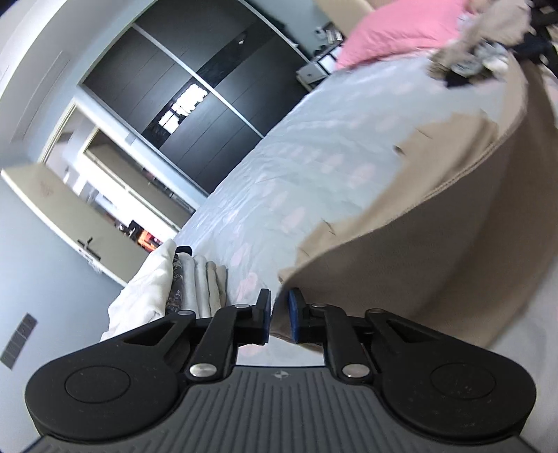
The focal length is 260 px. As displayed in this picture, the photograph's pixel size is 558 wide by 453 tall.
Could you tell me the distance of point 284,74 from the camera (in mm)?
2210

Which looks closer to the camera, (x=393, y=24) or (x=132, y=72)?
(x=393, y=24)

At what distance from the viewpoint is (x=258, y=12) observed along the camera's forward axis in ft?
6.234

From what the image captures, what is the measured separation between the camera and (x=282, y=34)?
204.5cm

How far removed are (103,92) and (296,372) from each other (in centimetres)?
285.9

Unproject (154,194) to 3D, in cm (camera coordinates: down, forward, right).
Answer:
(-60.9, 378.5, -202.4)

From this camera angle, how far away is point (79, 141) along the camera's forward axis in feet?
8.780

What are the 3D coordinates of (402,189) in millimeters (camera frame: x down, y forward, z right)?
(-60, 329, 168)

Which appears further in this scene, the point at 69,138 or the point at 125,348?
the point at 69,138

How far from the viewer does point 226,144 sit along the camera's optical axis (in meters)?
2.363

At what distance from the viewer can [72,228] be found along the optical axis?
1.663 m

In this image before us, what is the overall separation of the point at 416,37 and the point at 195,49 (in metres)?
2.087

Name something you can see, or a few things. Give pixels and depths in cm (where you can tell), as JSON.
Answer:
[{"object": "quilted bed", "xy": [314, 146], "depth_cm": 78.3}, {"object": "beige garment", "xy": [435, 223]}]

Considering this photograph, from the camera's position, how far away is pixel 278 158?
0.977 m

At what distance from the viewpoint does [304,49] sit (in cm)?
216.3

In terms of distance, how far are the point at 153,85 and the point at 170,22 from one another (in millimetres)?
690

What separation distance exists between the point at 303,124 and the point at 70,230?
77.34 inches

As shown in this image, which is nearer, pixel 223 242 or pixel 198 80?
pixel 223 242
